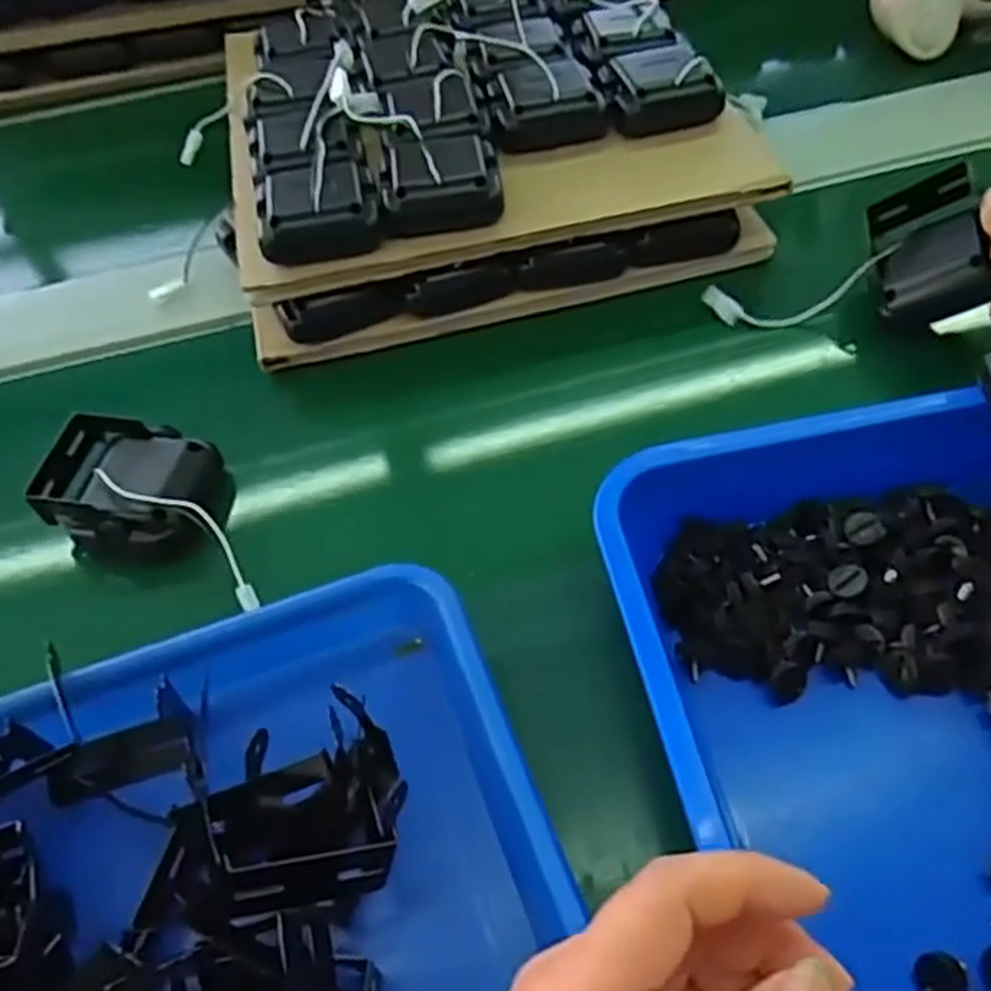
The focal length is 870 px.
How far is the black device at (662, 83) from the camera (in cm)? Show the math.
Edge pixels: (609, 108), (722, 83)
True size ~ 7.6 cm
Size in pixels = sqrt((722 - 609)**2 + (108 - 83)**2) = 116 px
Depth = focal length * true size / size in pixels = 870 * 7.6 / 116 = 57.0 cm
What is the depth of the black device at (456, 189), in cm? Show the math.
Edge pixels: (382, 185), (502, 185)
True size ~ 7.1 cm
Size in pixels = 502 - 382 = 120 px
Depth = focal length * true size / size in pixels = 870 * 7.1 / 120 = 51.5 cm
